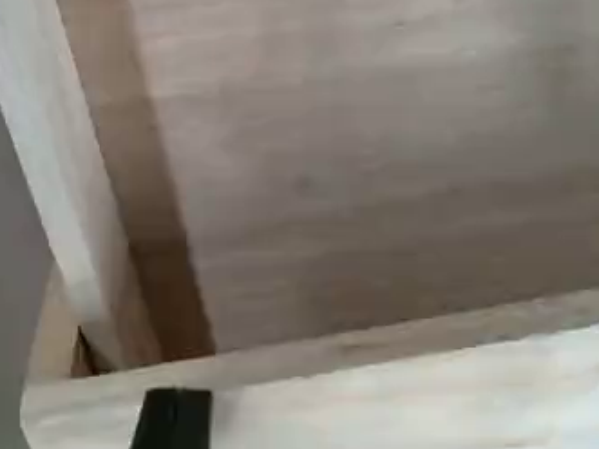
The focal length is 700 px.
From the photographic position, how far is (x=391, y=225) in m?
0.27

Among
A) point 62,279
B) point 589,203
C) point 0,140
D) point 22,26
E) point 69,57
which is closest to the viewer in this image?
point 22,26

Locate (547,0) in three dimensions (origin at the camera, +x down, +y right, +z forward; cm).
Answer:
(-7.7, 8.4, 24.9)

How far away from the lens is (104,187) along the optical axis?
0.23 m

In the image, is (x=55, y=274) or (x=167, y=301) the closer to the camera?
(x=55, y=274)

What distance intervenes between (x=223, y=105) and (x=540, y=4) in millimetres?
114

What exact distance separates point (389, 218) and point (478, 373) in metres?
0.12

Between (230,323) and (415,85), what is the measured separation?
11.4 centimetres

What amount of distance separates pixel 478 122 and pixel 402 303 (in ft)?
0.25

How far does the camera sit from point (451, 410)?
0.543 feet

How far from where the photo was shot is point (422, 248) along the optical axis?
278mm

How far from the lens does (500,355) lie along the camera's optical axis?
0.16m

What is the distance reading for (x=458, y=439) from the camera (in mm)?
170

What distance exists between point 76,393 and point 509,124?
181mm

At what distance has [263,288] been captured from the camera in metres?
0.28

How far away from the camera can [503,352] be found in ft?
0.52

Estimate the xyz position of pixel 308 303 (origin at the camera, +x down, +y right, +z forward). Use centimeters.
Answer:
(3.1, 0.3, 28.0)

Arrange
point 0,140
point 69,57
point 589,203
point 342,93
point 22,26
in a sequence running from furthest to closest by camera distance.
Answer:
1. point 0,140
2. point 589,203
3. point 342,93
4. point 69,57
5. point 22,26

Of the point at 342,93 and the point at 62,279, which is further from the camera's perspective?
the point at 342,93

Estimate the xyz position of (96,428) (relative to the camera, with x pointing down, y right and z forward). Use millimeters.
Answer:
(47, -47, 158)

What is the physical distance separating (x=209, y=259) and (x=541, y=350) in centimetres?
13.9

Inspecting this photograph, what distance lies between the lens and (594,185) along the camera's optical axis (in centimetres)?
27.8

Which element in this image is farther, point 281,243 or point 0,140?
point 0,140
